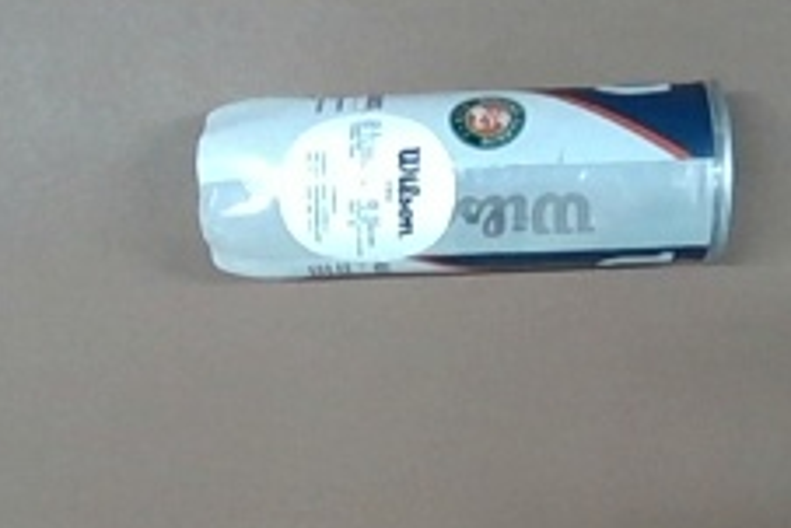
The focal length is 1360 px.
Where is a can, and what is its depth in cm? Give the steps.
Position in the image: (607, 173)
Edges: (201, 191), (729, 171)
Size in the image = √((729 - 201)² + (191 - 171)²) = 528 px
Real size ≈ 20.9 cm
Distance = focal length · real size / size in the image = 1360 · 20.9 / 528 = 53.8 cm
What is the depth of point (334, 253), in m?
0.552
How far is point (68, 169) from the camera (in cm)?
61.5
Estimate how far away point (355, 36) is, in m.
0.598
